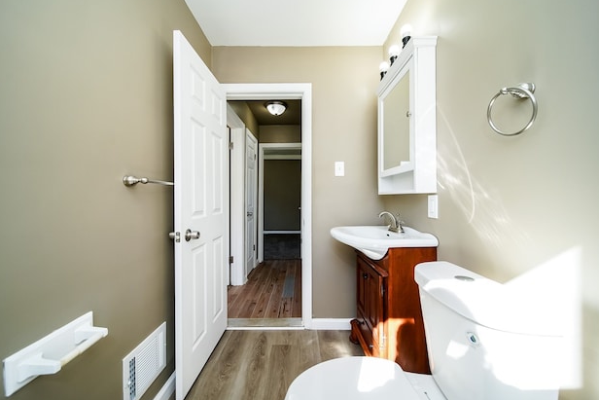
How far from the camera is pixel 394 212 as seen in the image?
1.86 m

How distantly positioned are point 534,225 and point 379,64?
1.77 meters

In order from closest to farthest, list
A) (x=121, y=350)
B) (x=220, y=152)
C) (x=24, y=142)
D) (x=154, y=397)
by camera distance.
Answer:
1. (x=24, y=142)
2. (x=121, y=350)
3. (x=154, y=397)
4. (x=220, y=152)

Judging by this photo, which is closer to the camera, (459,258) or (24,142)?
(24,142)

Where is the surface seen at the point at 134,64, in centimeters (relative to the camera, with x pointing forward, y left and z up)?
(110, 73, 60)

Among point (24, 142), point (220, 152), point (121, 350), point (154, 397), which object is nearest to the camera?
point (24, 142)

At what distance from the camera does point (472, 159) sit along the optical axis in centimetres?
99

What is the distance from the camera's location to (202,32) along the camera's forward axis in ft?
6.18

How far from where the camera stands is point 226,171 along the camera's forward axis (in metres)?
2.07

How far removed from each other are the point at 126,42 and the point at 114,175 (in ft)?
1.88

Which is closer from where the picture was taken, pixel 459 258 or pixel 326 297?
pixel 459 258

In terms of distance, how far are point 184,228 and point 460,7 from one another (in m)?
1.63

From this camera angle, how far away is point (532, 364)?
0.55 m

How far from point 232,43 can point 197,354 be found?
2.26 metres

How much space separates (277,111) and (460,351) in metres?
3.02

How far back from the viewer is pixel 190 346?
139 centimetres

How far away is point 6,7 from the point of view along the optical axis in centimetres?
62

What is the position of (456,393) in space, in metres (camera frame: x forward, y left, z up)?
(0.70, -0.44, -0.54)

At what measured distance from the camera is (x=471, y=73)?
3.26 ft

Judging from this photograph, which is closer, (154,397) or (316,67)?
(154,397)

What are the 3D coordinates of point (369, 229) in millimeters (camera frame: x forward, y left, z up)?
(1813, -508, -211)

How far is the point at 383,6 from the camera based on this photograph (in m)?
1.61

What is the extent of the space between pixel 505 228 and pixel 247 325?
196cm
